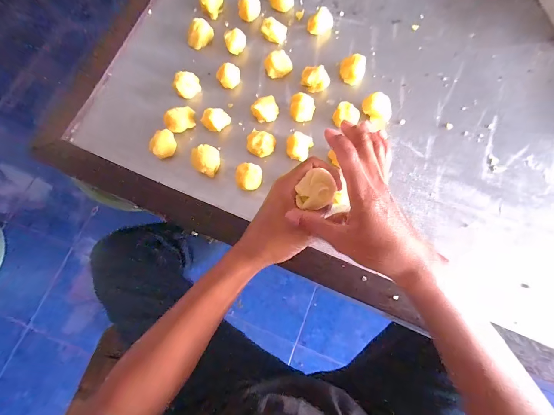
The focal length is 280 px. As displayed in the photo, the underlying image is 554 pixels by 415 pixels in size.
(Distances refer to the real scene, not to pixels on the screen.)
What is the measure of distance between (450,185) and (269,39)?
314 millimetres

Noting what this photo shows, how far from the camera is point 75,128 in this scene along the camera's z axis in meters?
0.383

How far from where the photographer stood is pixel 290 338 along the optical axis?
99.0 cm

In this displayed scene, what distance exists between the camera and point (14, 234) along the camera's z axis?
1.172 m

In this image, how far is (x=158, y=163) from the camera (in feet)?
1.239

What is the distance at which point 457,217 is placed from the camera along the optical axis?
1.129 feet

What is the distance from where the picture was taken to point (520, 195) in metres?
0.346

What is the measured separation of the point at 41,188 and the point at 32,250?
0.949ft

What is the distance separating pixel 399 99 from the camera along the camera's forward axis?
38.4 centimetres

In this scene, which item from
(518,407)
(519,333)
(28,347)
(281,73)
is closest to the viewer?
(518,407)

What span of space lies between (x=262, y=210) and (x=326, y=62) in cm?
25.3

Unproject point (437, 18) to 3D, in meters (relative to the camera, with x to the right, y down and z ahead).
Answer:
(0.229, -0.270, 0.405)

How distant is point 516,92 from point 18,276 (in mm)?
1626

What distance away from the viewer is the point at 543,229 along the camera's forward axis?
0.337 meters

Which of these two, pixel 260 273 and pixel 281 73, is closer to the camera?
pixel 281 73

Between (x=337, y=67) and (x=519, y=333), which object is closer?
(x=519, y=333)

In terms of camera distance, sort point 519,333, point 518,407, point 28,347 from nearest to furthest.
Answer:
point 518,407, point 519,333, point 28,347

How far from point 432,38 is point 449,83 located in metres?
0.075

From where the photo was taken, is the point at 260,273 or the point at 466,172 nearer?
the point at 466,172

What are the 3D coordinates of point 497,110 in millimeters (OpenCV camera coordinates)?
(287, -126, 370)

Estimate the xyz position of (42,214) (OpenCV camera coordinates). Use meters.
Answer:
(-1.055, 0.030, 1.280)

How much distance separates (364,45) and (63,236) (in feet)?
4.776

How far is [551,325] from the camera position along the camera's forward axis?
1.110 ft
